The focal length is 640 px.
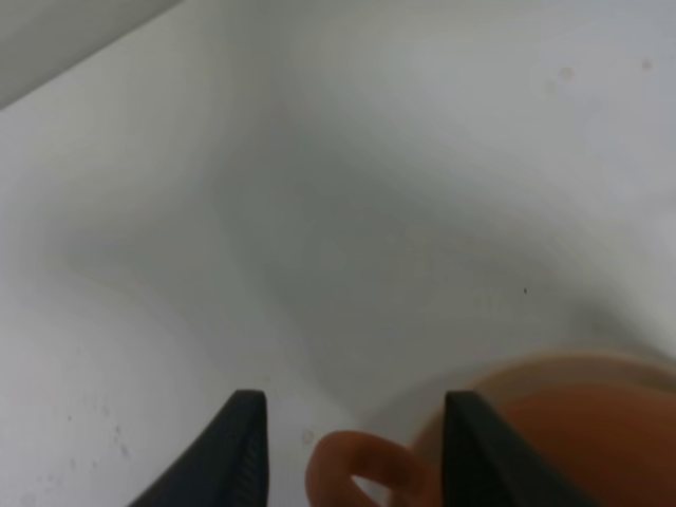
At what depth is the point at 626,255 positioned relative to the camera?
0.621 feet

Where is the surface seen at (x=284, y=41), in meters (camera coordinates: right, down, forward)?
(-0.019, -0.070, 0.209)

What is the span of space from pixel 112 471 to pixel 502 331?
121 mm

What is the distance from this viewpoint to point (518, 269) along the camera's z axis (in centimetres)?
19.1

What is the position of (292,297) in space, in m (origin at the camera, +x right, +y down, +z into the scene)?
(-0.015, 0.012, 0.194)

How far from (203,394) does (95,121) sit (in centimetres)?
9.4

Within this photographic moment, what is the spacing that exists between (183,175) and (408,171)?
0.232ft

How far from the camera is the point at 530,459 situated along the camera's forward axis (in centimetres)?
9.4

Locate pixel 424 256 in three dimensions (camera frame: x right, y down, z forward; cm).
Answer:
(2.4, 0.0, 19.3)

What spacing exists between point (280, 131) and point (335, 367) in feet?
0.25

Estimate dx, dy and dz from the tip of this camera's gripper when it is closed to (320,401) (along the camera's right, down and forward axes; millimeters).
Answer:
(-10, 12, 64)

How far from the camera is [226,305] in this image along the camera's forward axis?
0.638 feet

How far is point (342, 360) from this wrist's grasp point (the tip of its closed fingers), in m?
0.07

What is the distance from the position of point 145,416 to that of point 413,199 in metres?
0.10

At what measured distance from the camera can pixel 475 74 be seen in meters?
0.20

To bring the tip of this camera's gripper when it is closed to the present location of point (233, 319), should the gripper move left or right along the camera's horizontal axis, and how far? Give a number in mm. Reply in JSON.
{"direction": "left", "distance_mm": 36}

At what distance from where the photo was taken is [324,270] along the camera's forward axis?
7.65 inches

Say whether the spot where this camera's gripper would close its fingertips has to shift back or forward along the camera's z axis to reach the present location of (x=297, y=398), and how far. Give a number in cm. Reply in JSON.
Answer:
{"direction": "forward", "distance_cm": 6.4}

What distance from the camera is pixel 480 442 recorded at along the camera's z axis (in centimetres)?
9.8

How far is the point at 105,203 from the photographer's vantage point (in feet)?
0.66

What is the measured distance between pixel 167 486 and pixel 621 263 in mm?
149

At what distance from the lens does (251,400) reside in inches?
4.49
